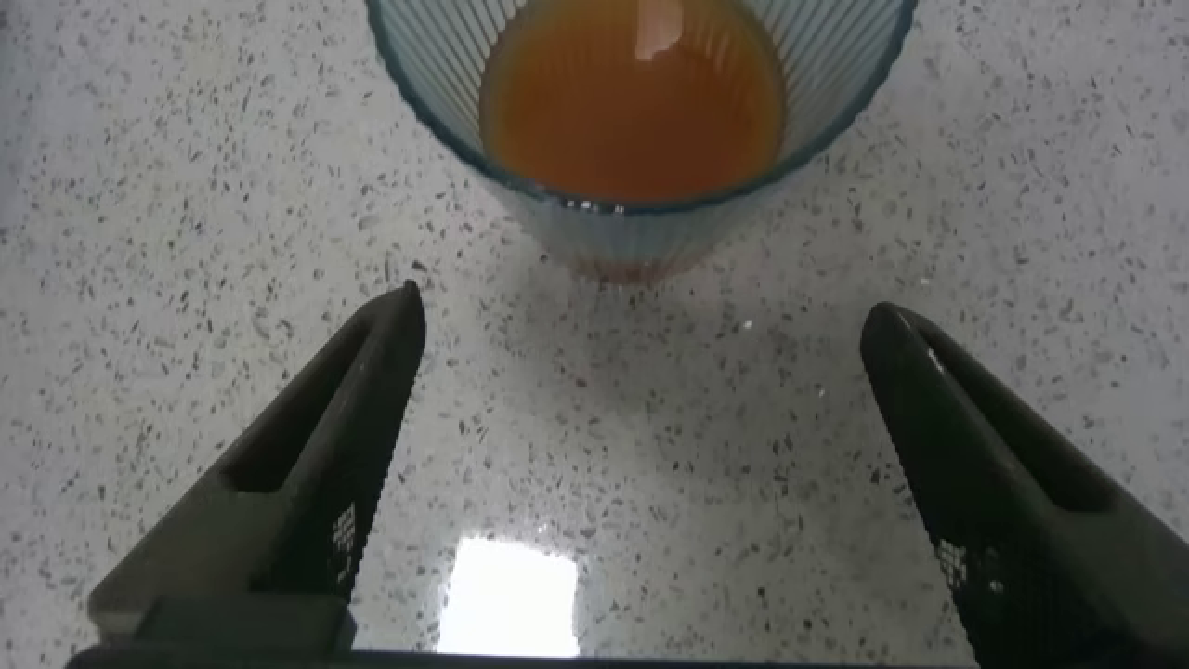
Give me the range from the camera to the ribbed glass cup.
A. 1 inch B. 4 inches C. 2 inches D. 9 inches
B

